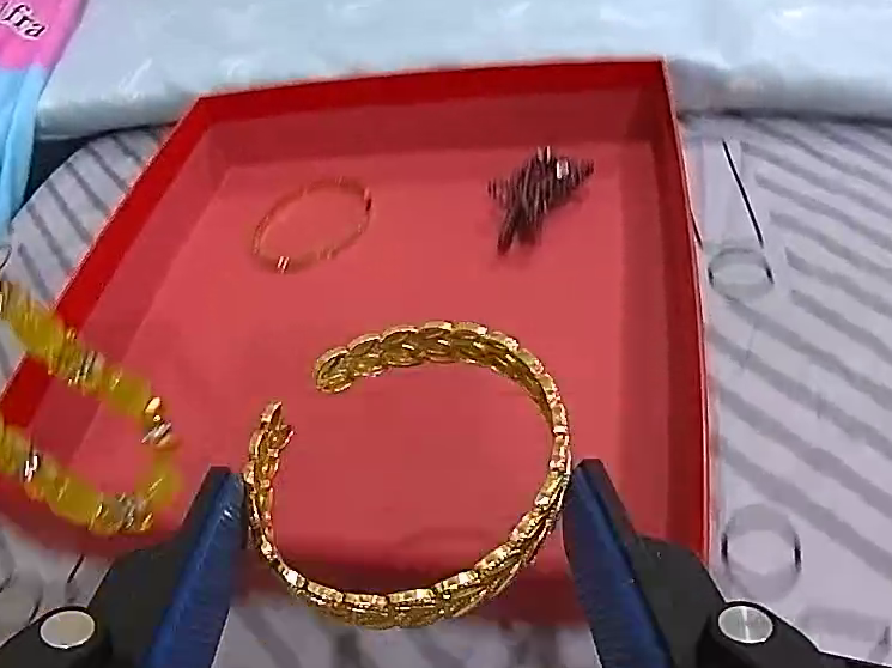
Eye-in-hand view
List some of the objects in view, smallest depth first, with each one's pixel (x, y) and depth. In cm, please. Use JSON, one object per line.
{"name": "thin gold bracelet", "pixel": [456, 595], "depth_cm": 12.1}
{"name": "red tray", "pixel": [394, 480], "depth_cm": 24.6}

